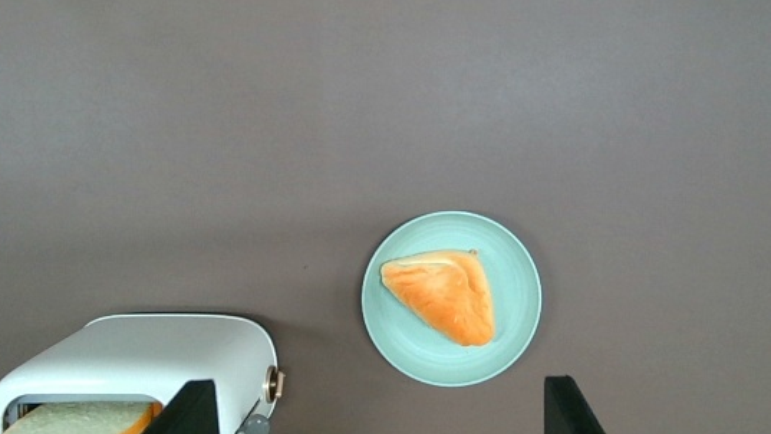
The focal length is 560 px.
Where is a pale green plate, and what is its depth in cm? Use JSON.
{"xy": [422, 354], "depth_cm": 63.4}
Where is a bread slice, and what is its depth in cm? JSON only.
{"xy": [441, 283], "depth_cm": 59.4}
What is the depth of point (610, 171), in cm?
62.6
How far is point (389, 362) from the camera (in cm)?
62.1
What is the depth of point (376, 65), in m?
0.618
